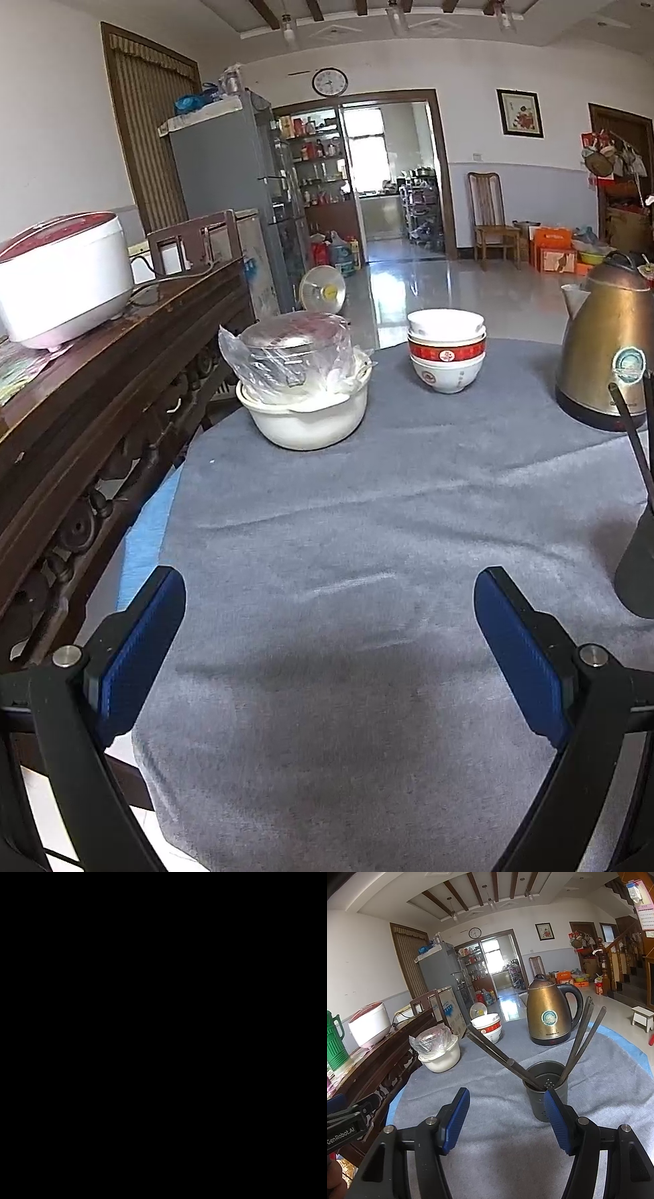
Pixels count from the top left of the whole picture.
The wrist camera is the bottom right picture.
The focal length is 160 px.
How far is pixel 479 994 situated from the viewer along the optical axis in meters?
4.173

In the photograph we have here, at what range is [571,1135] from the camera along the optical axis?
0.205ft

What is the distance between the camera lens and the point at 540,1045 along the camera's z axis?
0.516 m

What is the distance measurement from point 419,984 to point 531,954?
10.439 ft

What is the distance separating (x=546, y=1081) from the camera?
0.286 meters

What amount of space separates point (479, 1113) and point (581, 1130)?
12.26 inches

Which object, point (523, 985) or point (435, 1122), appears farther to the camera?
point (523, 985)

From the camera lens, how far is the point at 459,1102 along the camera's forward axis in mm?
100

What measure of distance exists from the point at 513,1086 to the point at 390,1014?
2053 mm

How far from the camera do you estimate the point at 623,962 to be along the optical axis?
1.952 meters

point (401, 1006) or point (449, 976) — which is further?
point (449, 976)

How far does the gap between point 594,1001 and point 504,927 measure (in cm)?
326.3

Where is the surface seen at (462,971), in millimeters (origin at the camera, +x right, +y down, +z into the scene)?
(-692, -1567, 3524)

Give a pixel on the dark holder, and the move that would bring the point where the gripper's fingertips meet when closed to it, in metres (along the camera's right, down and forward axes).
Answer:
(537, 1102), offset (0.065, 0.066, 0.113)

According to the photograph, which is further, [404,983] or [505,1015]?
[505,1015]

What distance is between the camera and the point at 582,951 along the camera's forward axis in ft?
12.069

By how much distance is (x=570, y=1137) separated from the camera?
6.1 cm

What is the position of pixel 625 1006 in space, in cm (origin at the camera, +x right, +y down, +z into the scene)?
(217.0, -54.7, 177.5)
